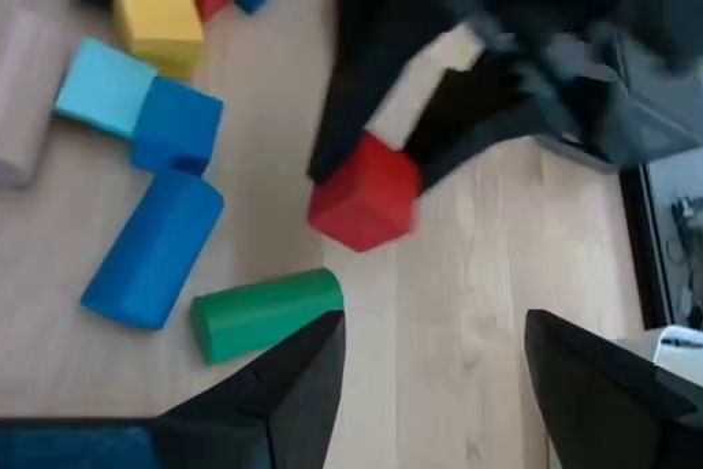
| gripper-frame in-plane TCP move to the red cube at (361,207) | 2.1 centimetres to the left and 1.5 centimetres up. |
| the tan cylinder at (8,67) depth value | 15.8 centimetres. |
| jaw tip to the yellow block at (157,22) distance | 18.0 centimetres. |
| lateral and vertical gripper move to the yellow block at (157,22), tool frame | 11.2 centimetres to the left and 8.0 centimetres up. |
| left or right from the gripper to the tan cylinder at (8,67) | Left. |
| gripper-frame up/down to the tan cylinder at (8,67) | 6.1 centimetres up. |
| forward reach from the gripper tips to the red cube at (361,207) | 5.2 centimetres. |
